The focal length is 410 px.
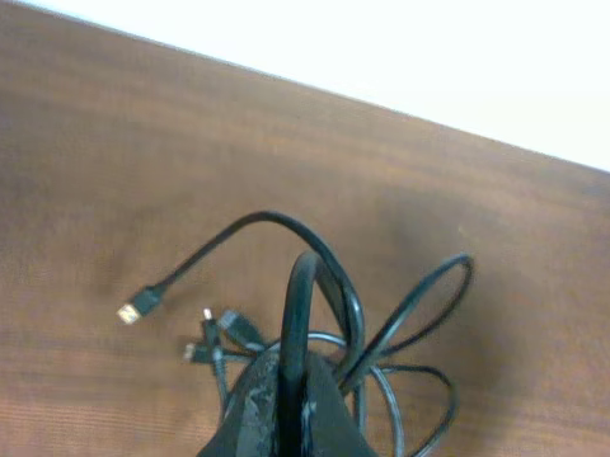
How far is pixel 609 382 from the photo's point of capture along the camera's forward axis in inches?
17.07

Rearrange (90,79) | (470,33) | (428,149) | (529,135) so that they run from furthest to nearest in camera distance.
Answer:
1. (529,135)
2. (428,149)
3. (470,33)
4. (90,79)

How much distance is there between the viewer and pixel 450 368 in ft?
1.258

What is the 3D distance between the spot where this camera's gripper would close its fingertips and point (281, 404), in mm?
24

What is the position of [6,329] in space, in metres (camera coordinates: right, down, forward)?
(-0.213, 0.072, 0.288)

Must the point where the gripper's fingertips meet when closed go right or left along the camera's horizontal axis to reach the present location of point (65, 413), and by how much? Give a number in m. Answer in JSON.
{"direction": "left", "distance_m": 0.158}

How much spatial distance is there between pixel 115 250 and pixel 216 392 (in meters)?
0.146

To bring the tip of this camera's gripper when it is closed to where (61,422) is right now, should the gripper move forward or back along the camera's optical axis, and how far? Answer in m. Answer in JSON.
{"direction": "forward", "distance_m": 0.173}

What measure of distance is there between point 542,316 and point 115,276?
43.9 centimetres

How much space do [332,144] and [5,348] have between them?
37.9cm

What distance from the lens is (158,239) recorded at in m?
0.364

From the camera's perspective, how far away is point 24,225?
33.3cm

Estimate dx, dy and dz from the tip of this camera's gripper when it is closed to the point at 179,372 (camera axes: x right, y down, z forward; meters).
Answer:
(-0.092, 0.075, 0.214)

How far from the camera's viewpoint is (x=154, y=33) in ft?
1.658

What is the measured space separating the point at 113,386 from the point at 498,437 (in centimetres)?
32.2

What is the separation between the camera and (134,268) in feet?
1.124

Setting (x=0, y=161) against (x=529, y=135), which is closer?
(x=0, y=161)

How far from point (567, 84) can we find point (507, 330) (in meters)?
0.349

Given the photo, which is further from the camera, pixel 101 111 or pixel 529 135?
pixel 529 135

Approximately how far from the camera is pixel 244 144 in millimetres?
461

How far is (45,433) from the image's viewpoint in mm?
262

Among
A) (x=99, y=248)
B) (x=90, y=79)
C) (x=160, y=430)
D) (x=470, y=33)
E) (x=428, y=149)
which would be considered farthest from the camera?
(x=428, y=149)

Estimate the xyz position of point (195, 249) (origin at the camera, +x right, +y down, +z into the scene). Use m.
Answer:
(-0.099, 0.019, 0.370)

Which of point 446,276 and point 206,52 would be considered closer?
point 446,276

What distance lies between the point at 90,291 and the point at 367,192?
303mm

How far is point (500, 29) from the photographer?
0.492m

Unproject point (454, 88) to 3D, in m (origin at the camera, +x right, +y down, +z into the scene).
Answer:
(0.201, -0.189, 0.558)
